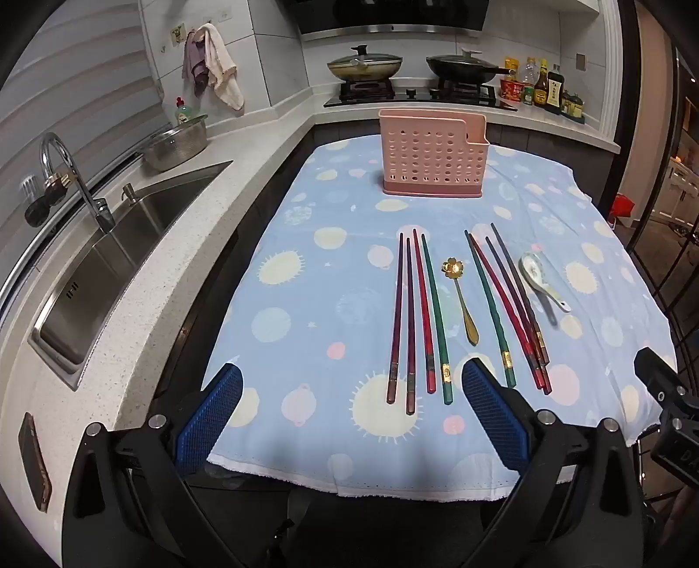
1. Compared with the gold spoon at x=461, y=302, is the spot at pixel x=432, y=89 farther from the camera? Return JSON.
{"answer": true}
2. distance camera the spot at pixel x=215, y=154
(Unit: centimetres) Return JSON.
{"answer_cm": 63.1}
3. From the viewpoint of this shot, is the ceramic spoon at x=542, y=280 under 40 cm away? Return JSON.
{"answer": true}
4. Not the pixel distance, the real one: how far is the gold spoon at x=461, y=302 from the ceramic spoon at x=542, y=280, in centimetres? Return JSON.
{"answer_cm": 12.8}
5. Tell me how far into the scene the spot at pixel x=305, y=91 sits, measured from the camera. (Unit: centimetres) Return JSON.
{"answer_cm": 104.8}
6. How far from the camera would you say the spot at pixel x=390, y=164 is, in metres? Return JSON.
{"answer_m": 0.418}
